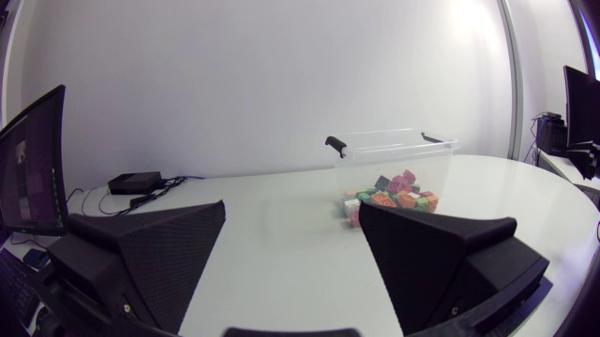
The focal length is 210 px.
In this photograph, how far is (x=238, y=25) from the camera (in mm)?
667

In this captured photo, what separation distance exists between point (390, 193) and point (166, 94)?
82.7 centimetres

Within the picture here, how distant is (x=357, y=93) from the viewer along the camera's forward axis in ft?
2.47

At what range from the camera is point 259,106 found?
2.464ft

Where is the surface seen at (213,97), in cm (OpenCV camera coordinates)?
(-28.9, -20.4, 73.3)

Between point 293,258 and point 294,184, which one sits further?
point 294,184

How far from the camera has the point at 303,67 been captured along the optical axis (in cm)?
72.2

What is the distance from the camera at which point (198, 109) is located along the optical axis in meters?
0.74

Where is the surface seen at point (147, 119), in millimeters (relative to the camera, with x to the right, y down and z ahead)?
(-599, -139, 734)

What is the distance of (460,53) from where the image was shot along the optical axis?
0.71 metres

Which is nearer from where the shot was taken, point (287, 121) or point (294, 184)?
point (294, 184)

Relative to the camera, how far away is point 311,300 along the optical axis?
0.830 ft

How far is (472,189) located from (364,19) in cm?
72.2

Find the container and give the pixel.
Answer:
[394, 145]

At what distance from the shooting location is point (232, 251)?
1.239 feet

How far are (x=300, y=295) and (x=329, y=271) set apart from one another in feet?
0.23

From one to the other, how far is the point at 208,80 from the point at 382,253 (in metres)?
0.79

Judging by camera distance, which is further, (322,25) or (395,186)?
(322,25)
